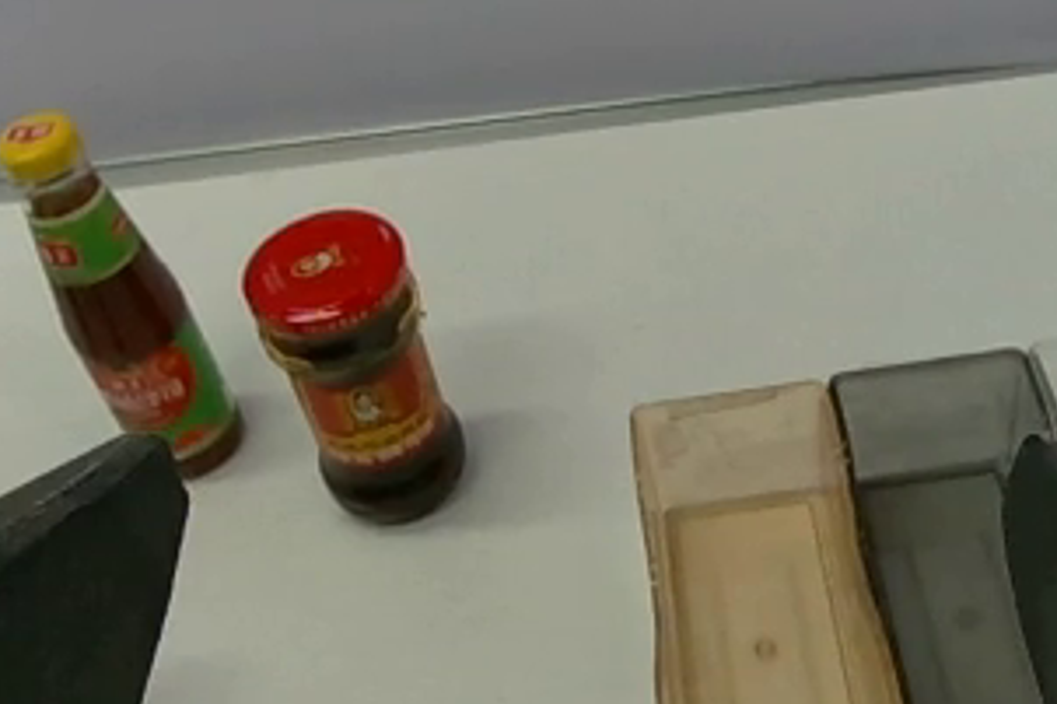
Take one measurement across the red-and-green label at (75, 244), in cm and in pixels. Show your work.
Real span: about 3.6 cm
Opposite edges: (44, 260), (126, 221)
Span in pixels = sqrt((126 - 44)^2 + (260 - 221)^2) = 91 px
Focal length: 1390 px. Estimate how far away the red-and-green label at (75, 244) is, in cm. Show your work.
Distance from the camera = focal length * real span / span in pixels = 1390 * 3.6 / 91 = 55.0 cm
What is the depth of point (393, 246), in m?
0.546
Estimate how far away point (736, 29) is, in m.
0.806
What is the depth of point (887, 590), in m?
0.528
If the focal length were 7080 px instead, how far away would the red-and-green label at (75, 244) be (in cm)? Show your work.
Distance from the camera = focal length * real span / span in pixels = 7080 * 3.6 / 91 = 280.1 cm
